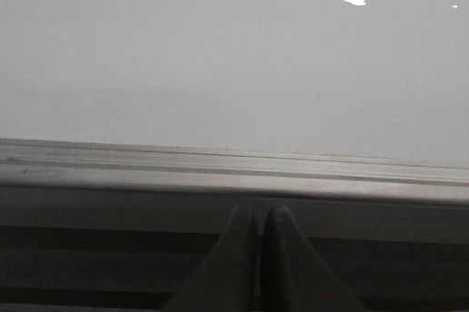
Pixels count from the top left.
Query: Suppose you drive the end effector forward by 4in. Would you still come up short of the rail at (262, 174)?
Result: No
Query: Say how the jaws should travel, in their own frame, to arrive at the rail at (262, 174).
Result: Right by 0.1in / down by 1.0in / forward by 3.2in
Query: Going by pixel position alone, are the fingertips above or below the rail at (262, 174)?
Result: Below
